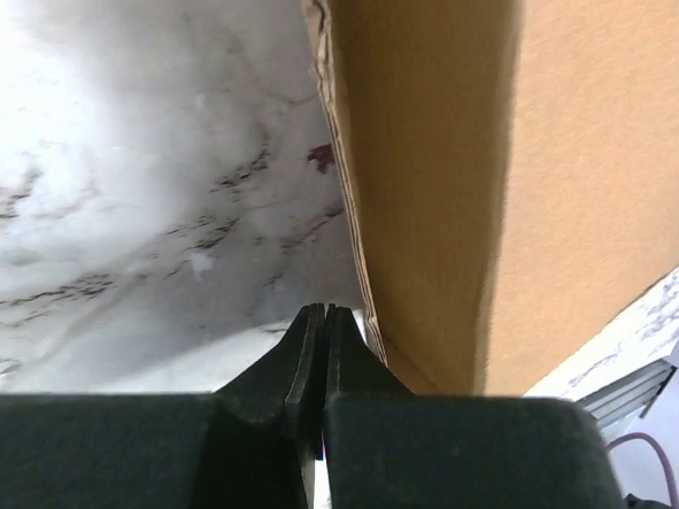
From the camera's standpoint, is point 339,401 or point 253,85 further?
point 253,85

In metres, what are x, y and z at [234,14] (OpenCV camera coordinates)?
(-0.023, -0.054, 0.101)

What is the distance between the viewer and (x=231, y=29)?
10.2 cm

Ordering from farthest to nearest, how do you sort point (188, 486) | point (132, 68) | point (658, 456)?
1. point (658, 456)
2. point (132, 68)
3. point (188, 486)

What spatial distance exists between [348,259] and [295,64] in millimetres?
68

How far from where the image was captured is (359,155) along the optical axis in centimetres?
13.0

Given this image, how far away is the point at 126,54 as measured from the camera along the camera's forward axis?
0.307ft

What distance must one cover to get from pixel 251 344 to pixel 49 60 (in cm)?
9.7

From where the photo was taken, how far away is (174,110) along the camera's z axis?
104 millimetres

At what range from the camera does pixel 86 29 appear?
0.09 m

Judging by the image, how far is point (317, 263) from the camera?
151 mm

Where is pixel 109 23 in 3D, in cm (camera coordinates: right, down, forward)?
(-4.5, -4.6, 8.9)

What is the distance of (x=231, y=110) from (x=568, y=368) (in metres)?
0.35

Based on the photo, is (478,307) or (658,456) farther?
(658,456)

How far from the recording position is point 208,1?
0.10 m

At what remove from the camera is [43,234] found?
101 mm

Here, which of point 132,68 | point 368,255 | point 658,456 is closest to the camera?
point 132,68

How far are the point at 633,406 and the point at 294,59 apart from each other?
657 millimetres

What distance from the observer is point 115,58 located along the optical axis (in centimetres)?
9.3

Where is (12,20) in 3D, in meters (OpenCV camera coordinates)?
(-0.059, -0.042, 0.082)

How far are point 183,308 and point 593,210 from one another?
11.3cm

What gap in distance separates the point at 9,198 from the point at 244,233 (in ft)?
0.18

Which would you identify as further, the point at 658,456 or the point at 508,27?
the point at 658,456
